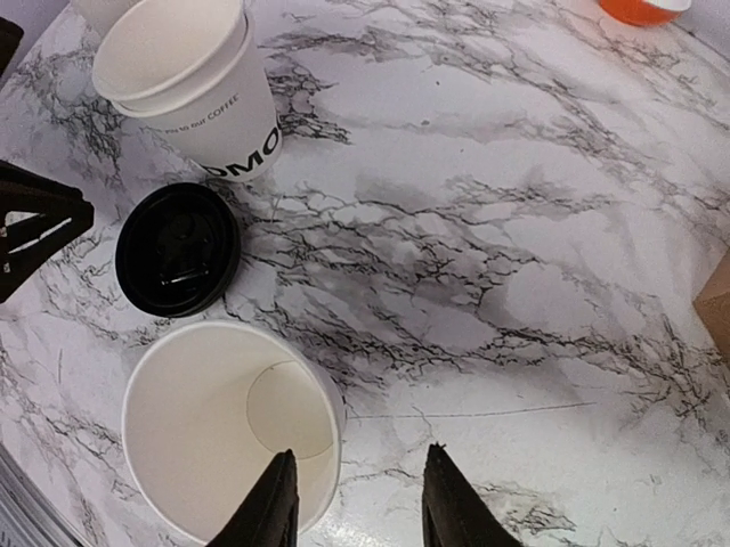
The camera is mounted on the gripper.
Out of the point at <111, 401> and the point at <627, 474>, the one further from the camera is the point at <111, 401>.
Comparing the point at <114, 402> with the point at <403, 16>, the nearer to the camera is the point at <114, 402>.
The camera is separated from the point at <625, 184> by 239 mm.
The distance of the point at <276, 59> from the point at <627, 474> is about 414 mm.
Judging by eye, the point at <200, 176> is 277 mm from the camera.
The z-distance from the camera to the point at <276, 59> is 297 mm.
A string stretched from the point at <111, 401> to the point at <625, 184> would measure 415 mm.
